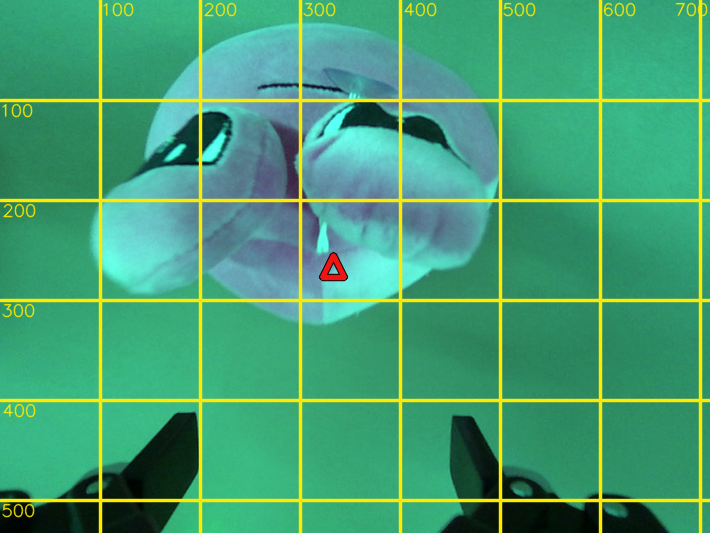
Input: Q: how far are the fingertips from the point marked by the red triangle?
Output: Close to 60 mm.
